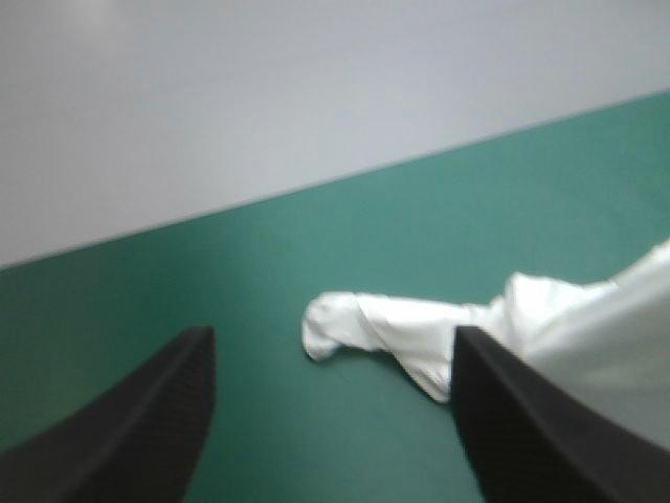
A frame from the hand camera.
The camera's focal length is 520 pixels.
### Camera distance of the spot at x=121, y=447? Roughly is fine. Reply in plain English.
Maybe 73 mm.

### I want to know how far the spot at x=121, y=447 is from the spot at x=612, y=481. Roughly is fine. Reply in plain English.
63 mm or so.

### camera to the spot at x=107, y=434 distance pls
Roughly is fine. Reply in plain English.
Looks like 75 mm.

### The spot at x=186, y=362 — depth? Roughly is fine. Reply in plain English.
Maybe 100 mm.

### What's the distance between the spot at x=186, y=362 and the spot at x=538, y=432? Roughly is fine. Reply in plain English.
They're about 63 mm apart.

